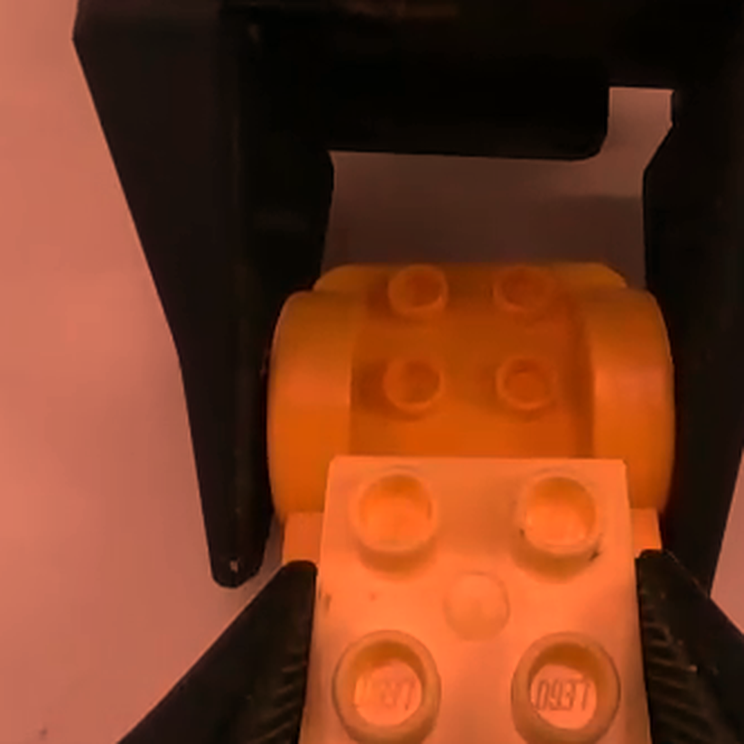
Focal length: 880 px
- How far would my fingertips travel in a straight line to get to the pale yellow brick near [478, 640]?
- The pale yellow brick near [478, 640] is located 0.7 cm from the end effector's fingertips.
